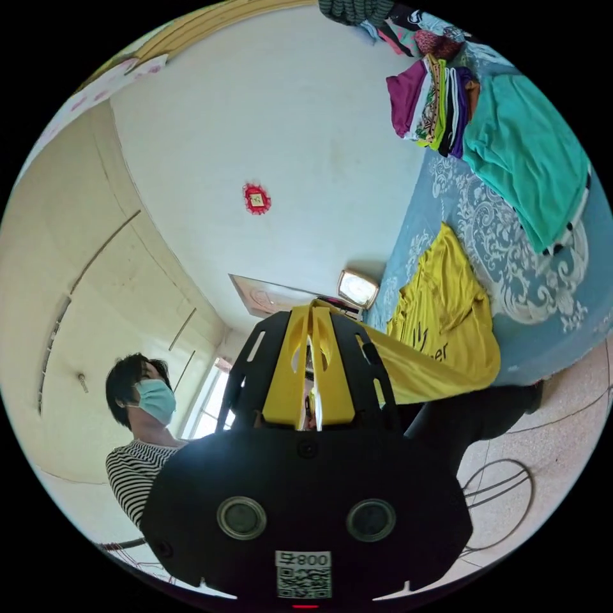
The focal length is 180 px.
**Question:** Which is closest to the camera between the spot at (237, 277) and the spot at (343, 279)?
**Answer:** The spot at (343, 279).

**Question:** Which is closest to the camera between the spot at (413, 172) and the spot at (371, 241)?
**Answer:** The spot at (413, 172).

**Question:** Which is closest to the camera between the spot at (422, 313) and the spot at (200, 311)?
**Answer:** The spot at (422, 313).

